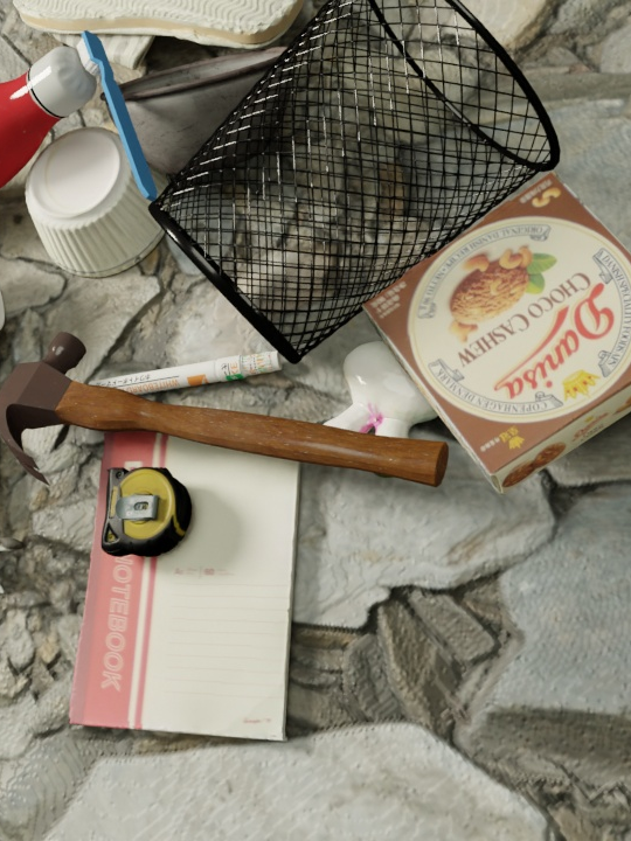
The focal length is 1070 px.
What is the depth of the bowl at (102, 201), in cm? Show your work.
Edge pixels: (60, 135), (123, 271)
Actual size ≈ 11.7 cm
Size in pixels = sqrt((123 - 60)^2 + (271 - 135)^2) = 150 px
Distance = focal length * actual size / size in pixels = 1070 * 11.7 / 150 = 83.5 cm
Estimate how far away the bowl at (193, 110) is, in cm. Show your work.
Edge pixels: (125, 101), (285, 48)
Actual size ≈ 12.5 cm
Size in pixels = sqrt((285 - 125)^2 + (101 - 48)^2) = 169 px
Distance = focal length * actual size / size in pixels = 1070 * 12.5 / 169 = 79.1 cm
